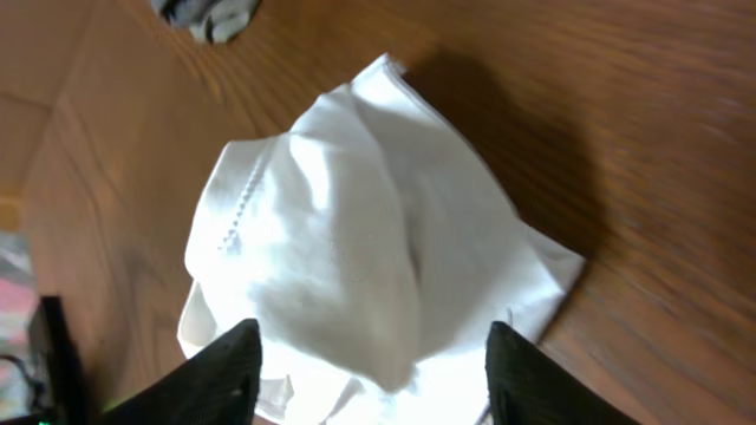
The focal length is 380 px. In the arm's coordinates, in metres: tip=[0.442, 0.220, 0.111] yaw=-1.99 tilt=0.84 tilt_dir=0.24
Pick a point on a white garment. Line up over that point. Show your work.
White garment: pixel (363, 243)
Where the gripper would land: (484, 325)
Offset right in the image ≈ -0.036 m
Offset up in the image ≈ 0.033 m
Image right, in the arm's axes = (cos(yaw), sin(yaw)) = (cos(-1.99), sin(-1.99)) = (-0.407, -0.913)
Image up, in the arm's axes = (-sin(yaw), cos(yaw)) = (0.913, -0.407)
Move = offset right · image right + offset up · image up = -0.036 · (-0.407, -0.913) + 0.033 · (0.913, -0.407) = (0.045, 0.019) m
New position = tip + move = (0.442, 0.220) + (0.045, 0.019) = (0.487, 0.239) m
Distance to move = √(0.045² + 0.019²) = 0.049 m
Lined up already (within 0.02 m)? 0.049 ≥ 0.02, so no
